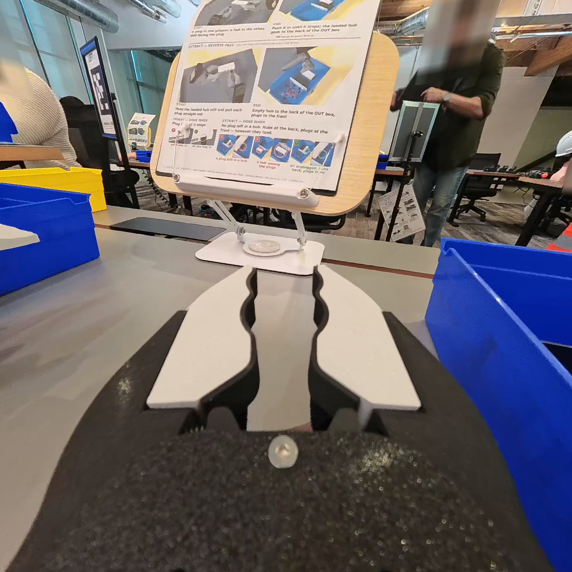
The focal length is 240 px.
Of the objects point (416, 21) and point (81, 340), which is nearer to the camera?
point (81, 340)

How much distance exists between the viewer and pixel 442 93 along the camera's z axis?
61.46 inches

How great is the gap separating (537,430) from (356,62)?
402mm

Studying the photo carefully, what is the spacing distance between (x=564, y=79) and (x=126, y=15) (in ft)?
28.405

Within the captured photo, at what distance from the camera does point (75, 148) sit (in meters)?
1.251

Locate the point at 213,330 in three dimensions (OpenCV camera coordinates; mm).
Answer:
(-25, 16, 84)

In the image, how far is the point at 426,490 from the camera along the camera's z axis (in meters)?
0.044

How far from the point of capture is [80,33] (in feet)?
14.164

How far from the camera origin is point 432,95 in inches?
61.24

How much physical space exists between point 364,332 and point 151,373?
0.068m

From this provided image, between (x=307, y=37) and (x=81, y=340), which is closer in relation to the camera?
(x=81, y=340)

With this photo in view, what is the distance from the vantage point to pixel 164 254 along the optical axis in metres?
0.436

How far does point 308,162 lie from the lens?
0.315 metres

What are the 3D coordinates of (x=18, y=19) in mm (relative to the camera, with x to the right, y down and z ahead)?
(-4101, -4082, 3672)

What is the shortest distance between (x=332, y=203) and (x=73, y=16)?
6.994m

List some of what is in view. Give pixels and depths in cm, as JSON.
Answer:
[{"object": "document stand", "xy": [263, 253], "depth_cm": 44.4}, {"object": "yellow bin", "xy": [62, 182], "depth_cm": 56.0}]

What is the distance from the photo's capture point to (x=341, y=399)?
2.64 inches

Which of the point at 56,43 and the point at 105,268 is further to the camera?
the point at 56,43
